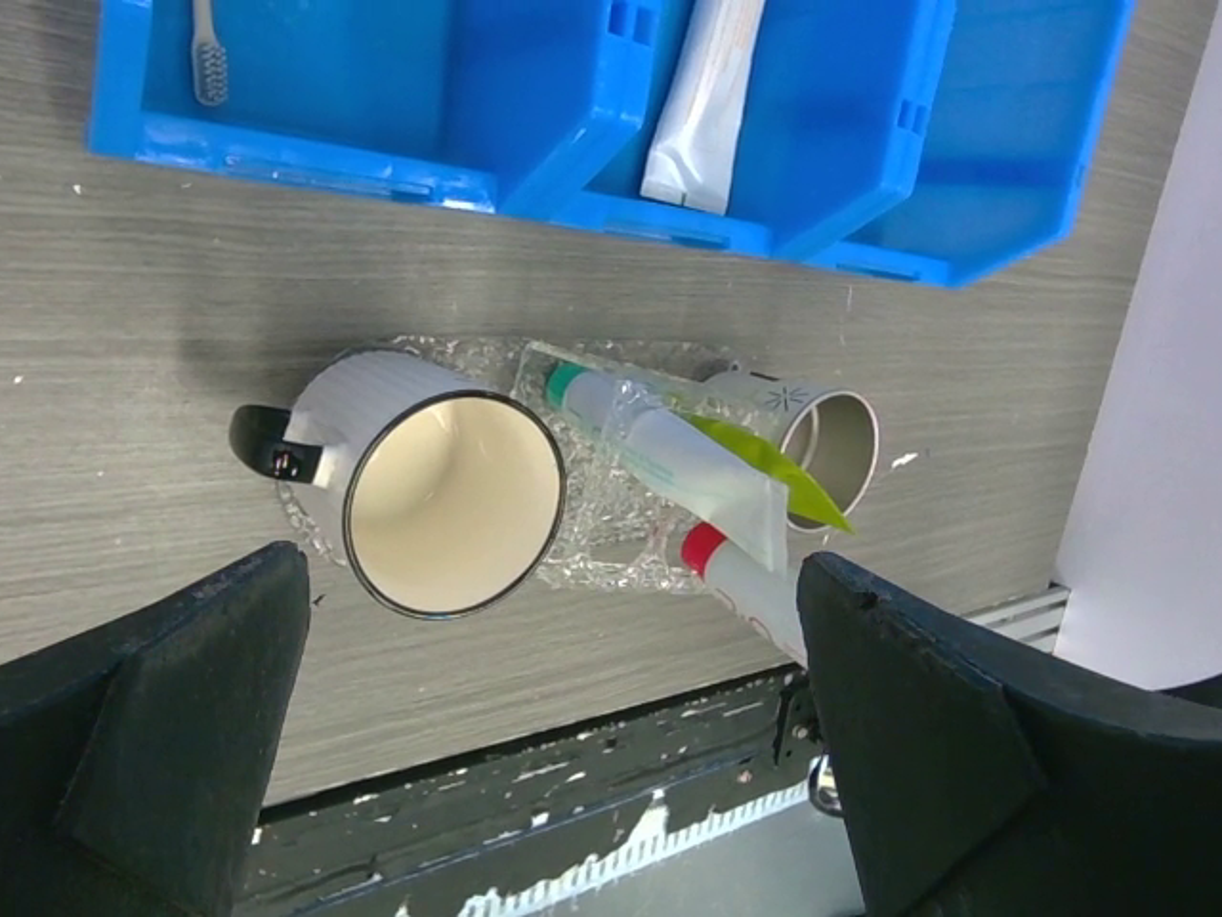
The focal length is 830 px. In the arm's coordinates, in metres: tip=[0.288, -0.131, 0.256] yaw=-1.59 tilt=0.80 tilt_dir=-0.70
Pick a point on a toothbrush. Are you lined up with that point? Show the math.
Toothbrush: pixel (209, 52)
Going straight down, the gripper lands at: (246, 371)
Offset right in the picture ~ -0.005 m
Offset up in the picture ~ 0.119 m
Picture right, in the arm's axes = (cos(yaw), sin(yaw)) = (cos(-1.59), sin(-1.59)) = (-0.019, -1.000)
Picture up, in the arm's axes = (-sin(yaw), cos(yaw)) = (1.000, -0.019)
Move = offset right * picture right + offset up * picture up = -0.005 * (-0.019, -1.000) + 0.119 * (1.000, -0.019) = (0.119, 0.003) m
Goal = tip + move = (0.288, -0.131) + (0.119, 0.003) = (0.407, -0.128) m
Length of the move = sqrt(0.119**2 + 0.003**2) = 0.119 m
Lined up (within 0.02 m)? 0.119 >= 0.02, so no
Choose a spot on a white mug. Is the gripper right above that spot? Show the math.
White mug: pixel (421, 463)
Going straight down, the gripper lands at: (246, 371)
Offset right in the picture ~ 0.073 m
Offset up in the picture ~ -0.050 m
Picture right, in the arm's axes = (cos(yaw), sin(yaw)) = (cos(-1.59), sin(-1.59)) = (-0.019, -1.000)
Picture up, in the arm's axes = (-sin(yaw), cos(yaw)) = (1.000, -0.019)
Move = offset right * picture right + offset up * picture up = 0.073 * (-0.019, -1.000) + (-0.050) * (1.000, -0.019) = (-0.051, -0.072) m
Goal = tip + move = (0.288, -0.131) + (-0.051, -0.072) = (0.237, -0.203) m
Length of the move = sqrt((-0.051)**2 + (-0.072)**2) = 0.088 m
Lined up (within 0.02 m)? 0.088 >= 0.02, so no
